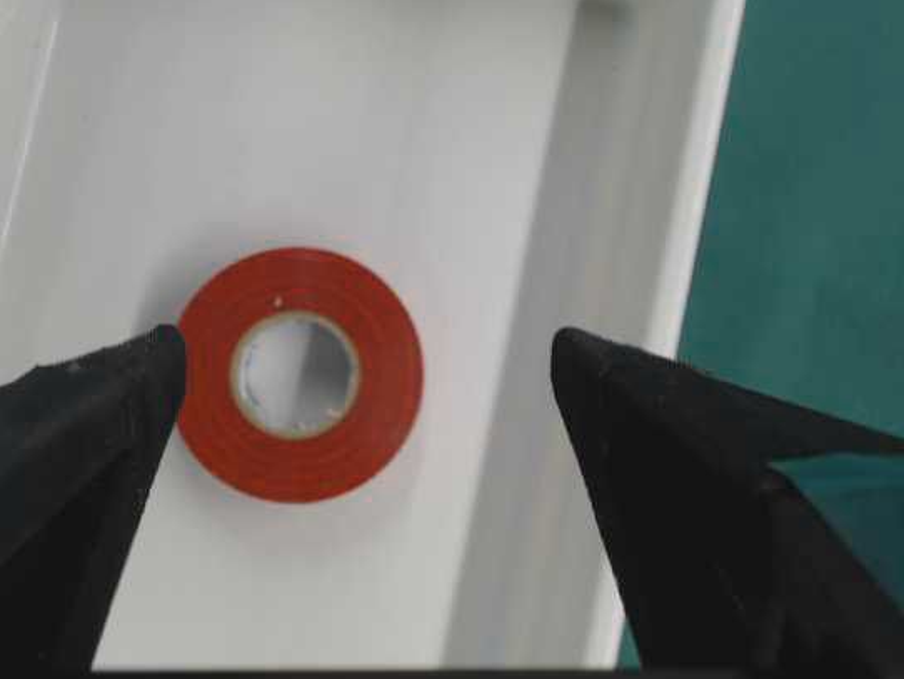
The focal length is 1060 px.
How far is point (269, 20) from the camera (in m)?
0.330
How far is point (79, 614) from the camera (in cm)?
12.6
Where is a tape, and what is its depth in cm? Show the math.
Pixel: (296, 461)
Endpoints: (300, 249), (300, 501)
Size in pixels = 501 - 249 = 252 px
Physical size ≈ 7.2 cm
Depth = focal length * physical size / size in pixels = 1060 * 7.2 / 252 = 30.3 cm
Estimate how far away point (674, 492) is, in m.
0.121
